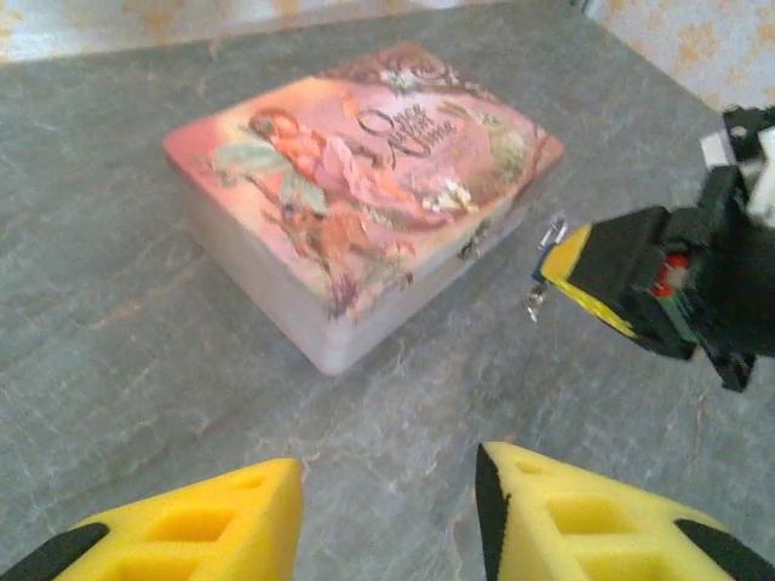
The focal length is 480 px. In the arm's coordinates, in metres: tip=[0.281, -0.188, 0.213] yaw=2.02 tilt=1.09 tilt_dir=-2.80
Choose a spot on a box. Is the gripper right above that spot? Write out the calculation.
Box: at (351, 188)
Going straight down, the gripper lands at: (317, 572)
Gap right in the image ≈ 0.000 m
Gap up in the image ≈ 0.204 m
Image right, in the arm's axes = (cos(yaw), sin(yaw)) = (cos(2.02), sin(2.02)) = (-0.434, 0.901)
Image up, in the arm's axes = (-sin(yaw), cos(yaw)) = (-0.901, -0.434)
Move = gap right × image right + gap up × image up = 0.000 × (-0.434, 0.901) + 0.204 × (-0.901, -0.434) = (-0.184, -0.089) m
Target = tip + move = (0.281, -0.188) + (-0.184, -0.089) = (0.097, -0.277) m
Distance to move = √((-0.184)² + (-0.089)²) = 0.204 m
Lined up (within 0.02 m)? 0.204 ≥ 0.02, so no
